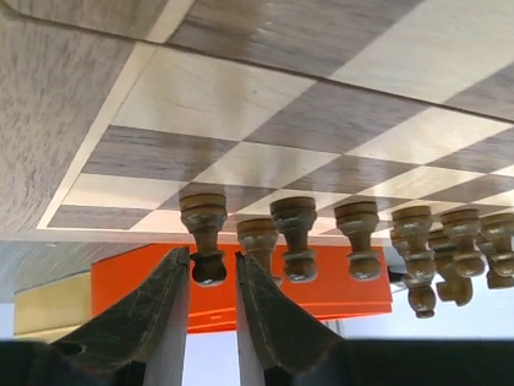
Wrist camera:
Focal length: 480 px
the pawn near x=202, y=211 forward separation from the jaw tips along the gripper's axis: 0.007 meters
